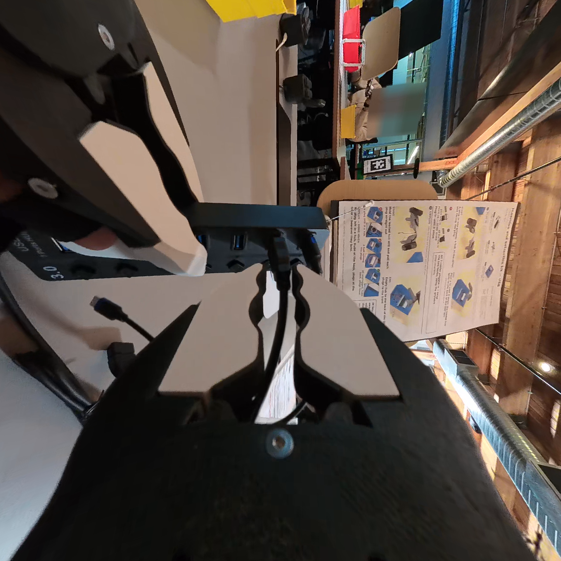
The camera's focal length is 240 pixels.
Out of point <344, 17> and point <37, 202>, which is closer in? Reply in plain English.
In the depth comparison of point <344, 17> and point <37, 202>, the closer one is point <37, 202>.
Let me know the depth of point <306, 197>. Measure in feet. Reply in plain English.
The distance between the lens and point <306, 197> is 11 ft.
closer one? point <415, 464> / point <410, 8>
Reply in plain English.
For point <415, 464> versus point <410, 8>, closer to the camera is point <415, 464>.
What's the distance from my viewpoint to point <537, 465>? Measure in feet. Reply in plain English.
The estimated depth of point <537, 465> from the camera is 8 ft.
